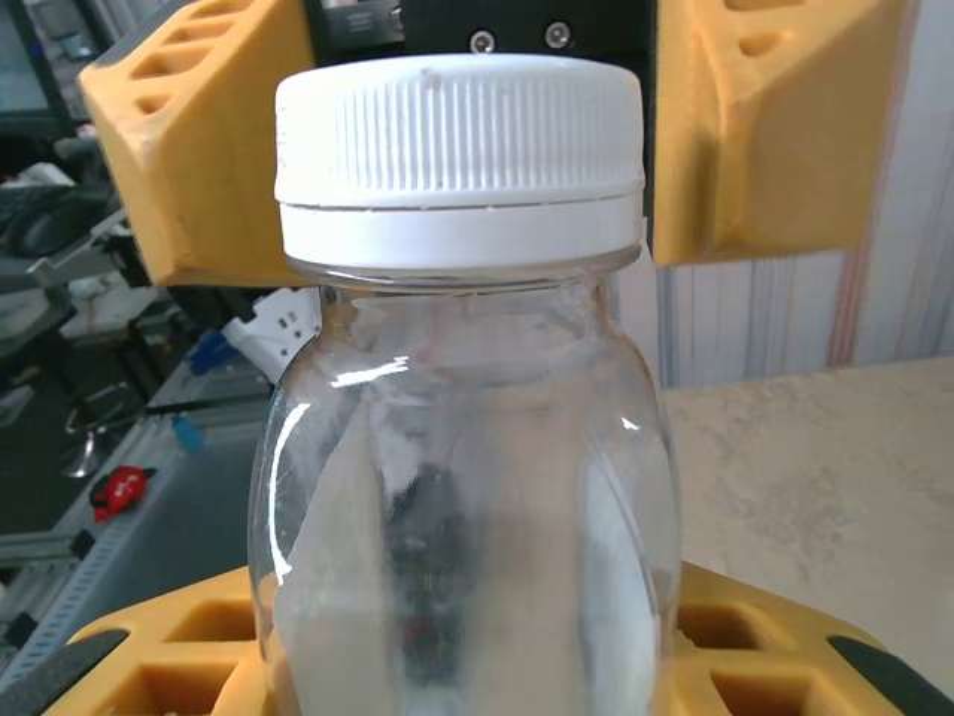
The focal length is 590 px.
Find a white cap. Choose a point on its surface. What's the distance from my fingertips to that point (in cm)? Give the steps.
Where the fingertips would meet: pixel (477, 566), depth ≈ 9.4 cm
White cap: pixel (425, 163), depth ≈ 4.9 cm
Ahead = object depth - fingertip depth = 4.9 - 9.4 = -4.5 cm
Right of the fingertips ≈ -0.5 cm
Down from the fingertips ≈ -5.0 cm
Straight-line distance = sqrt(ahead^2 + right^2 + down^2) = sqrt((-4.5)^2 + (-0.5)^2 + (-5.0)^2) = 6.7 cm
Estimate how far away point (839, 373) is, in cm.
71.4
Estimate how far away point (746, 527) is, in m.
0.572
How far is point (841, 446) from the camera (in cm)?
62.7
